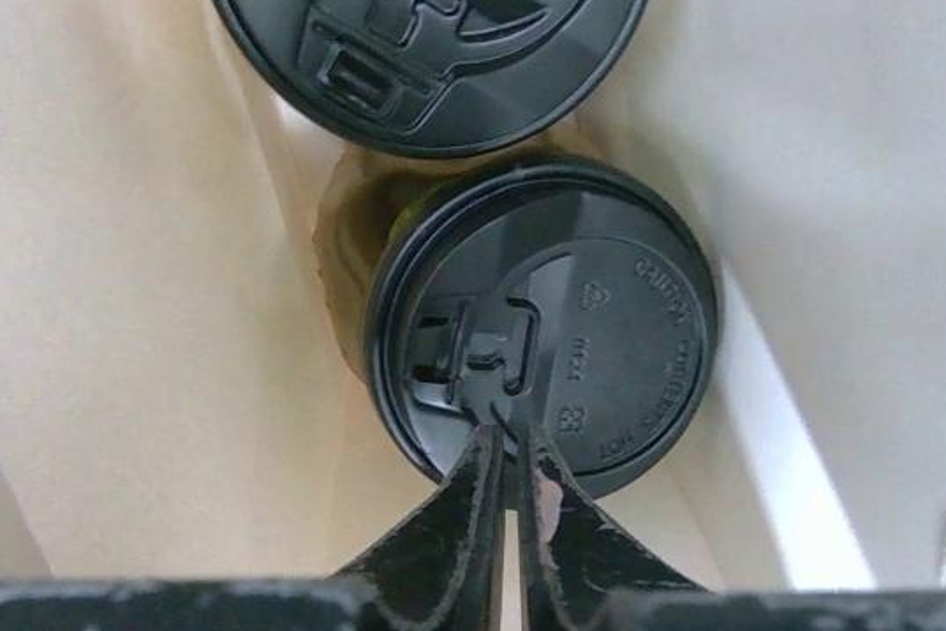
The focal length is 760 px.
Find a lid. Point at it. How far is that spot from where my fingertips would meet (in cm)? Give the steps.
Where the fingertips would meet: pixel (509, 438), depth ≈ 14.9 cm
Lid: pixel (432, 30), depth ≈ 16.3 cm
Ahead = object depth - fingertip depth = 16.3 - 14.9 = 1.4 cm
Right of the fingertips ≈ -1.7 cm
Down from the fingertips ≈ -8.5 cm
Total distance = sqrt(ahead^2 + right^2 + down^2) = sqrt(1.4^2 + (-1.7)^2 + (-8.5)^2) = 8.8 cm
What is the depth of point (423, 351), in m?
0.177
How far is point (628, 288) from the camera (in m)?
0.181
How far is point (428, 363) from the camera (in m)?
0.178
